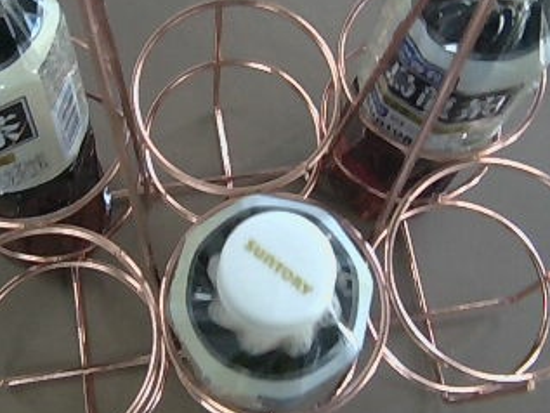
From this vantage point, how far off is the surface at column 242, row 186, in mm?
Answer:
442 mm
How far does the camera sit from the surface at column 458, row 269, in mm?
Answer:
435 mm
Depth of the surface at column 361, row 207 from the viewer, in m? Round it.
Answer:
0.42 m
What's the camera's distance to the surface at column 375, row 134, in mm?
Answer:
350 mm
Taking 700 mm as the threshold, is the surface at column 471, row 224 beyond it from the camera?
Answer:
No
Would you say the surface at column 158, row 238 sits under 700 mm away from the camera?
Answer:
Yes
